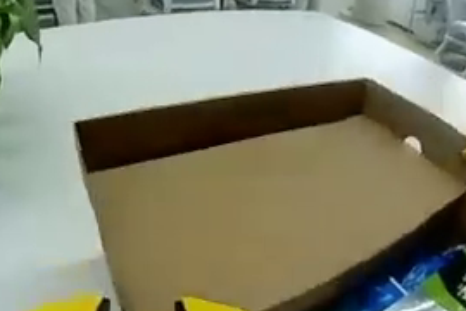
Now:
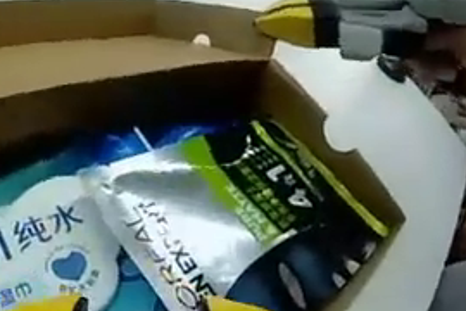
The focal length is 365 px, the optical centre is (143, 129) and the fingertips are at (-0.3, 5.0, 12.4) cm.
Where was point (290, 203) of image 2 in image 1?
out of view
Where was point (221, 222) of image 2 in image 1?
out of view
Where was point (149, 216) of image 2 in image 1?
out of view
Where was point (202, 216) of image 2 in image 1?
out of view
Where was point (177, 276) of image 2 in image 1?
out of view
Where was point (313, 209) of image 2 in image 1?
out of view
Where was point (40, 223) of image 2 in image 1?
out of view
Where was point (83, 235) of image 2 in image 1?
out of view
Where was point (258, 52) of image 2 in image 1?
[461, 176]
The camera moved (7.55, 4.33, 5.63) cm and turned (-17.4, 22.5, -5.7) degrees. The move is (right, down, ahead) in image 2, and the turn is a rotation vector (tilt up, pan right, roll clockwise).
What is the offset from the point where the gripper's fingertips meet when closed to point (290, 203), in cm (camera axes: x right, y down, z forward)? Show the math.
In image 1: out of view, so can't triangulate
Estimated depth ~ 19.2 cm
Right of the camera ~ 8.3 cm
Down from the camera ~ 4.2 cm
Offset = (right, down, depth) - fingertips = (8.3, 4.2, 19.2) - (-0.3, 5.0, 12.4) = (8.6, -0.8, 6.8) cm
Between the fingers? no
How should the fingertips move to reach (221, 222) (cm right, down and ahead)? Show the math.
In image 1: out of view, so can't triangulate
Estimated depth ~ 17.2 cm
Right of the camera ~ 3.8 cm
Down from the camera ~ 4.5 cm
Offset = (right, down, depth) - fingertips = (3.8, 4.5, 17.2) - (-0.3, 5.0, 12.4) = (4.1, -0.5, 4.8) cm
Between the fingers? no
